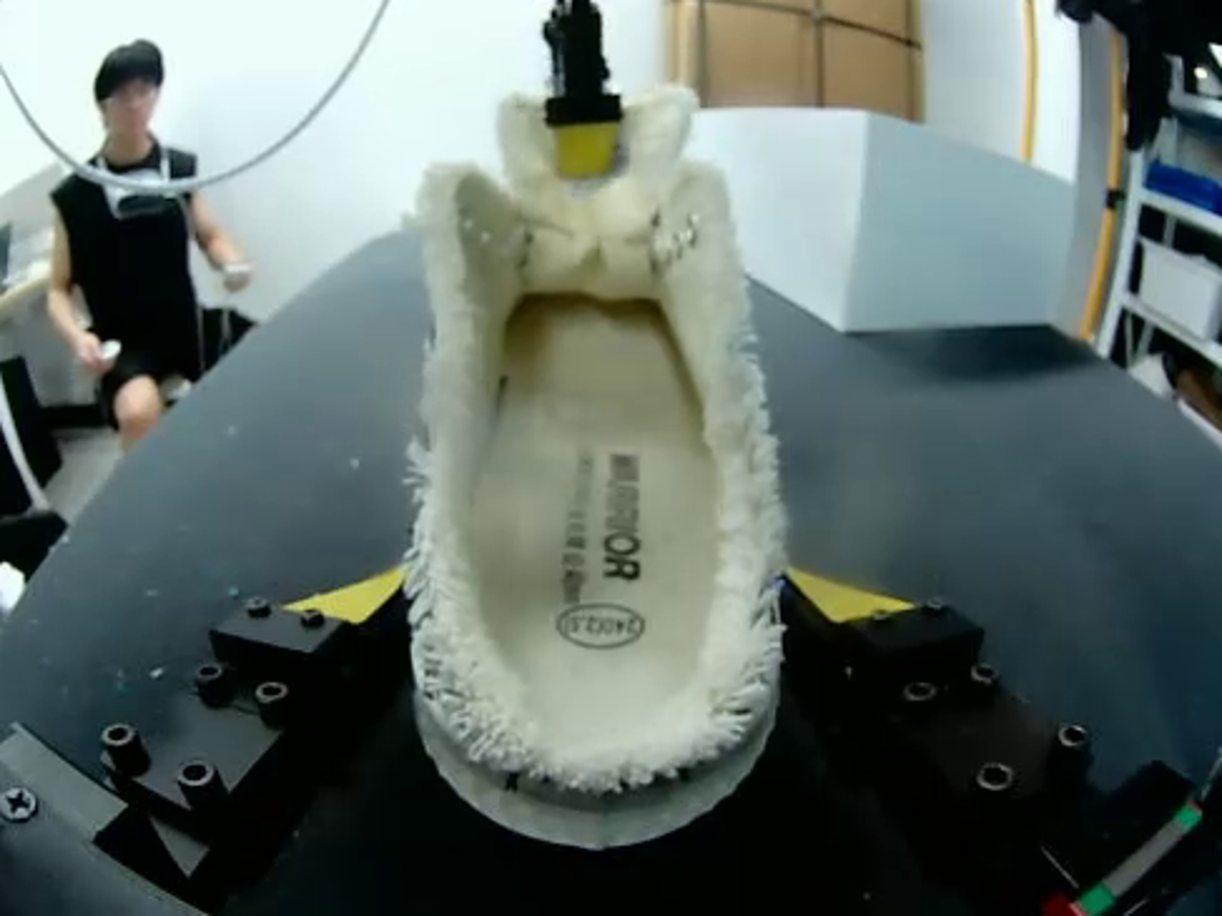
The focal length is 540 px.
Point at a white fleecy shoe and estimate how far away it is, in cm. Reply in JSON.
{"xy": [595, 555], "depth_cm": 12.1}
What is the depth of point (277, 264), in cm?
140.4
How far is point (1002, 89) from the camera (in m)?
1.001
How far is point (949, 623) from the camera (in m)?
0.067
